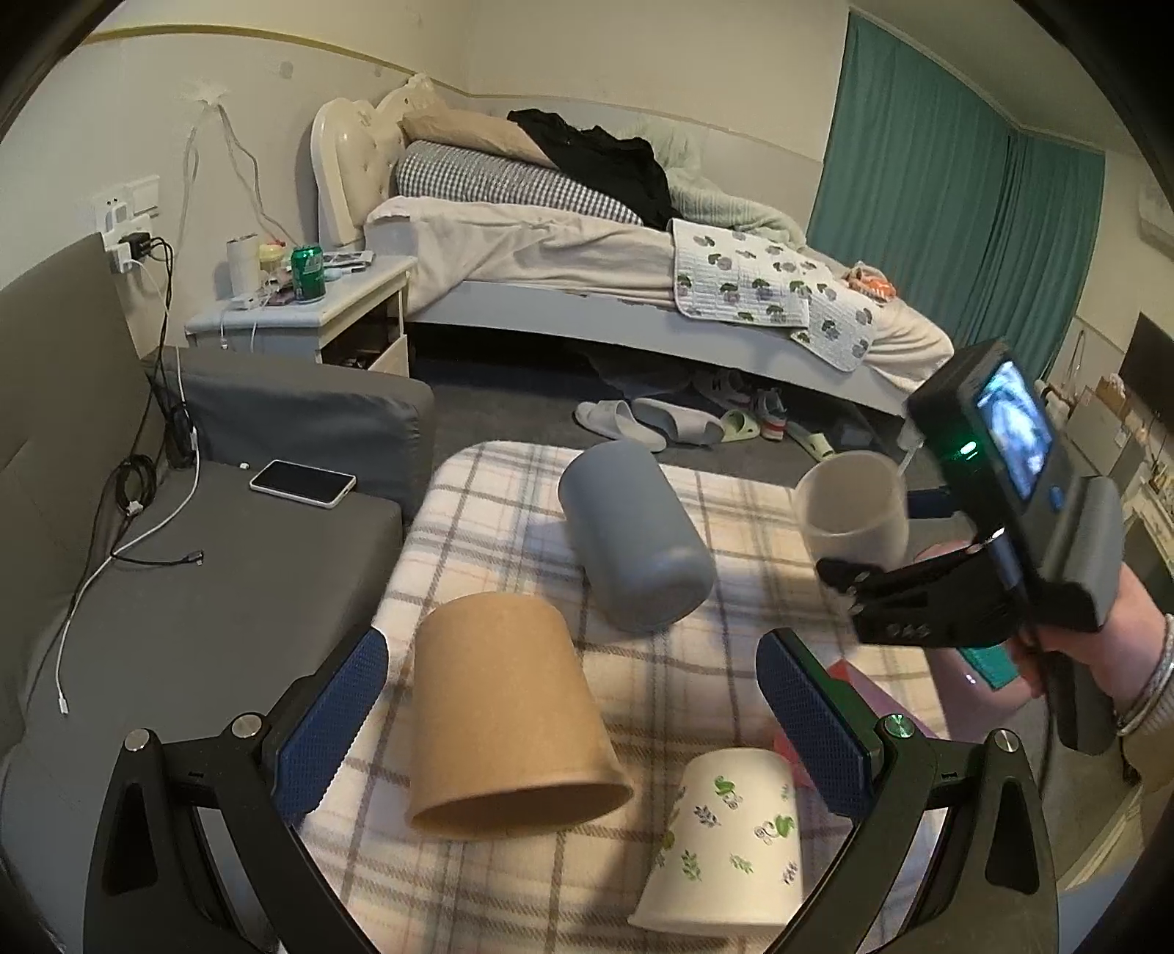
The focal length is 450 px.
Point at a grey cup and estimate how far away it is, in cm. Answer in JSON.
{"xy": [632, 536], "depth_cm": 23.9}
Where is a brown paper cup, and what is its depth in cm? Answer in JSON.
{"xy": [507, 705], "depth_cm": 14.1}
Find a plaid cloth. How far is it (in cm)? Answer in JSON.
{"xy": [514, 500], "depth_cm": 33.6}
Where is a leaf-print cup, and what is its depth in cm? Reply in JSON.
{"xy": [727, 837], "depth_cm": 12.9}
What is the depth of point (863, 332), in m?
1.094
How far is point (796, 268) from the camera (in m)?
1.089
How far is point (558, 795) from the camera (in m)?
0.176
